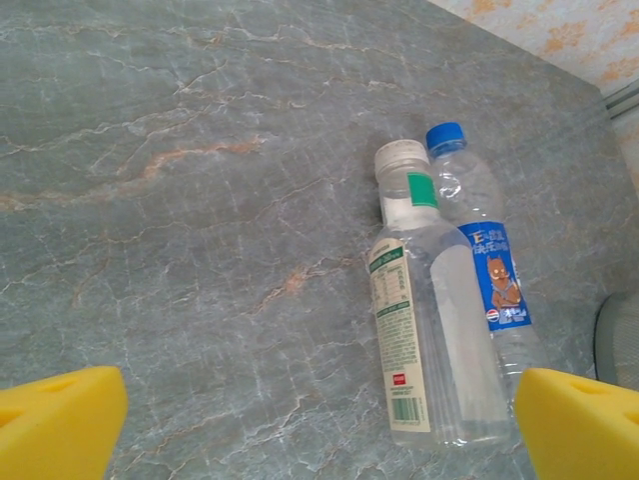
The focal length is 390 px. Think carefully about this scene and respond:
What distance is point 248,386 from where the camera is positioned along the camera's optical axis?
22.5cm

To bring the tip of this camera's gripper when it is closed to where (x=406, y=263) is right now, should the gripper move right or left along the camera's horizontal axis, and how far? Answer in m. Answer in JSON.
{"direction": "right", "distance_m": 0.055}

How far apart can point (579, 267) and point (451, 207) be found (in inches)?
9.64

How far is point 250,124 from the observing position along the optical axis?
28.1 cm

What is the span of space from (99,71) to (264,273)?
16.1cm

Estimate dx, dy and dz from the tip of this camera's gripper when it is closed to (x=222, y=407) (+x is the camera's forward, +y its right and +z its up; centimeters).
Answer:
(12.1, -5.2, -5.7)

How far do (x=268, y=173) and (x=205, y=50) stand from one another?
102 millimetres

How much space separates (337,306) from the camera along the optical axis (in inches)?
10.61

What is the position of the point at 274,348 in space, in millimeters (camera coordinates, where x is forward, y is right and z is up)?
(239, -25, -66)

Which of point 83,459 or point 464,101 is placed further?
point 464,101

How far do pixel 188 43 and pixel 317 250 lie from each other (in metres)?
0.173

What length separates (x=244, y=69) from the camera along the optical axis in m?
0.294

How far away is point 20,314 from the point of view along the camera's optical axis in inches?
7.29

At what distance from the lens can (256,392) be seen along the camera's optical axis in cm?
22.6

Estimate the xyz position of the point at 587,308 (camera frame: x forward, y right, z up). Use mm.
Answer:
(414, 291, -72)

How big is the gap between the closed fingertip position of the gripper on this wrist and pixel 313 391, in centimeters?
16.0

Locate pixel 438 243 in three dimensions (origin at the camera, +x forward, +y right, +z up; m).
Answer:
(0.252, 0.080, -0.002)

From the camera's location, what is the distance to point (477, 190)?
303 mm

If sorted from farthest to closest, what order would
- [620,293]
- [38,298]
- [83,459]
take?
[620,293], [38,298], [83,459]

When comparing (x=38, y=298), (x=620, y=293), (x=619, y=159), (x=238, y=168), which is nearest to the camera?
(x=38, y=298)

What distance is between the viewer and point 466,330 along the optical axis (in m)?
0.234

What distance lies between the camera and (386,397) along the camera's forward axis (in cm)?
24.4

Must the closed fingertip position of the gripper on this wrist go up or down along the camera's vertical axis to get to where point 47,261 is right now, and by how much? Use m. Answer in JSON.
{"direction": "up", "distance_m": 0.024}

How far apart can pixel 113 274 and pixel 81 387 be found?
145 mm

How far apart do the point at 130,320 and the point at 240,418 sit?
0.080 meters

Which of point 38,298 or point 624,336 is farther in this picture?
point 624,336

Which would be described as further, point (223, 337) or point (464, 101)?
point (464, 101)
